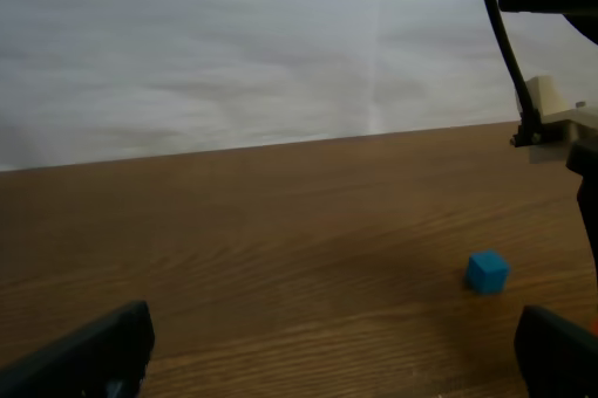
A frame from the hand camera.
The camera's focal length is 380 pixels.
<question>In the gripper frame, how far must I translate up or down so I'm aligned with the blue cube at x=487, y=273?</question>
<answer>14.5 centimetres down</answer>
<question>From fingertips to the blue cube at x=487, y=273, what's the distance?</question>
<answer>Approximately 28.4 centimetres</answer>
